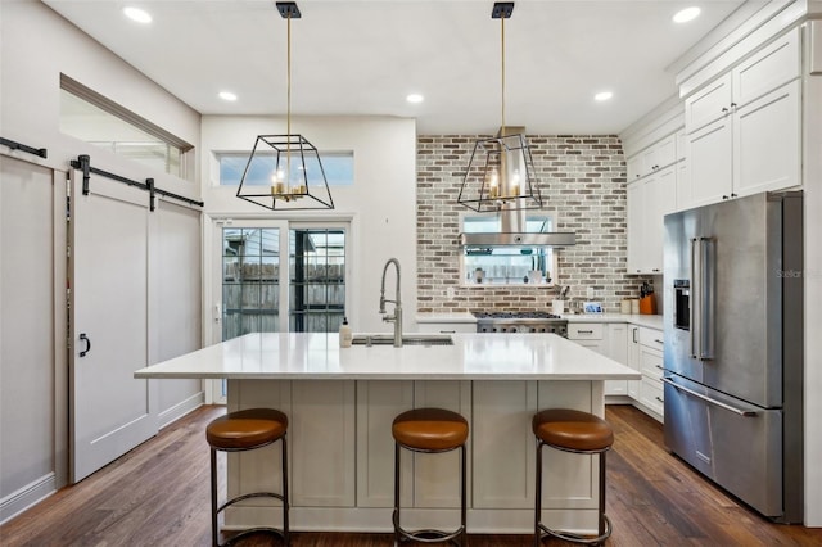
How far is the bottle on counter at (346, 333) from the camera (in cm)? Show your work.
Edge pixels: (345, 316), (346, 347)
Real size ≈ 19.6 cm
Apparent size = √((346 − 345)² + (347 − 316)²) = 31 px
Focal length ≈ 400 px
Depth = focal length × real size / apparent size = 400 × 19.6 / 31 = 252.9 cm
